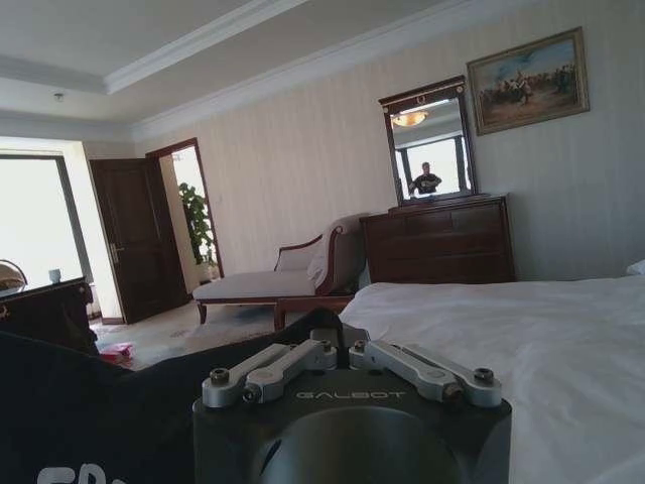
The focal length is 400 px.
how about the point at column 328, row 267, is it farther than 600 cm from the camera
No.
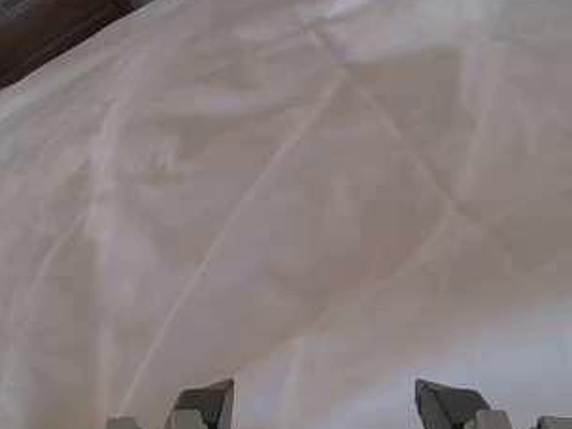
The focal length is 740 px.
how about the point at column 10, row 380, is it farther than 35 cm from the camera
Yes.
